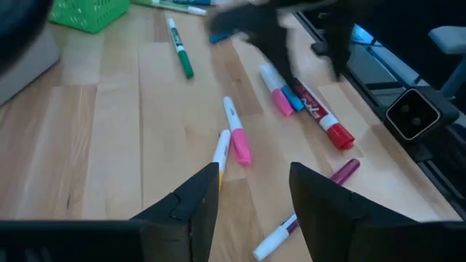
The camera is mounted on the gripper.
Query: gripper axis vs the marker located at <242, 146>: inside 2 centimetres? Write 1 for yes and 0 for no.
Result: 0
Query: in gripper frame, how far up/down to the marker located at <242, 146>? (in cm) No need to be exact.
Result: Down by 3 centimetres.
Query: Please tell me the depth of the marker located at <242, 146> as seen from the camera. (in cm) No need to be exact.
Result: 22 centimetres.
